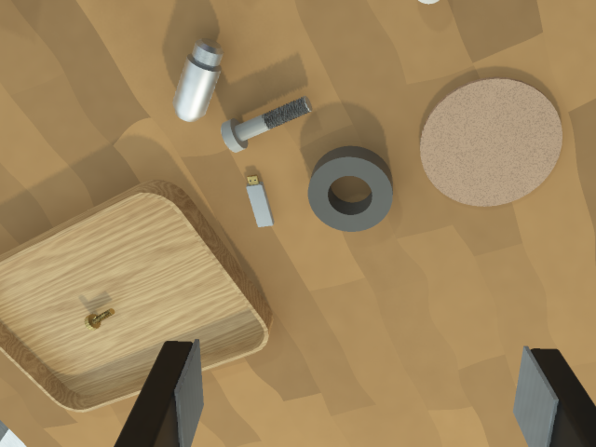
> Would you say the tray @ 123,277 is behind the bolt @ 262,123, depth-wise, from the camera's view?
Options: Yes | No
Yes
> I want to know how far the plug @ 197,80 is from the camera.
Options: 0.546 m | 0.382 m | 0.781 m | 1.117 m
0.382 m
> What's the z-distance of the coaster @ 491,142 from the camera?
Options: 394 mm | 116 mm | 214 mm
394 mm
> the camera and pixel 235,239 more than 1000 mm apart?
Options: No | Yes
No
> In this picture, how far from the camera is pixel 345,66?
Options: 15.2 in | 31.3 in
15.2 in
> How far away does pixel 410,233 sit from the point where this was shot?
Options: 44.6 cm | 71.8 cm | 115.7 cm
44.6 cm
